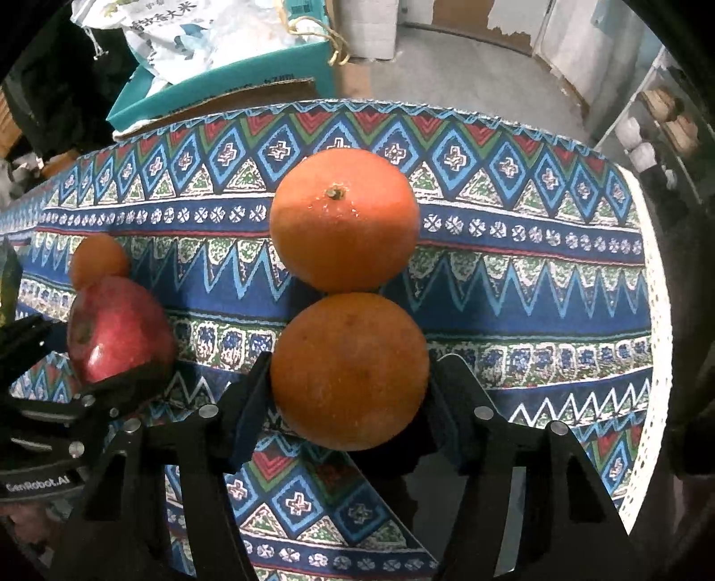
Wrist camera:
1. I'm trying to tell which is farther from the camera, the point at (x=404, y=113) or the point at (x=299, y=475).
point at (x=404, y=113)
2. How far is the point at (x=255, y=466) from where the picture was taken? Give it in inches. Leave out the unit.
4.9
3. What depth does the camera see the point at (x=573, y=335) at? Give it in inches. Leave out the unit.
4.9
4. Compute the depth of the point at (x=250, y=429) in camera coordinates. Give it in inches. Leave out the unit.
3.1
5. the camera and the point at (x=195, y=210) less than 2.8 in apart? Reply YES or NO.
NO
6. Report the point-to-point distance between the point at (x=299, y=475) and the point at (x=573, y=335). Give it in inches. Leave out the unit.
7.0
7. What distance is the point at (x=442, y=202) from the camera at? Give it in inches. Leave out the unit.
5.8
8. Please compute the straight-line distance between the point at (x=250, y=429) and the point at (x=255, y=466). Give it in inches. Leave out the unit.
2.8
